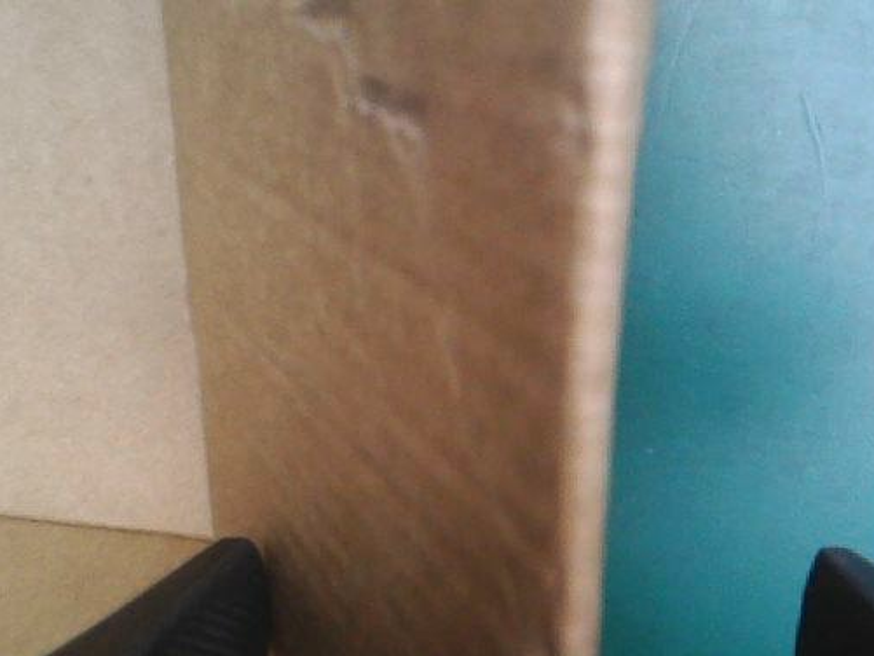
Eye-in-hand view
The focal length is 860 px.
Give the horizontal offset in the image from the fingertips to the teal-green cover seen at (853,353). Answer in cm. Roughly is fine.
Right 6 cm.
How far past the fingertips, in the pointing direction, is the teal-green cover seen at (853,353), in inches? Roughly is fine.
2 in.
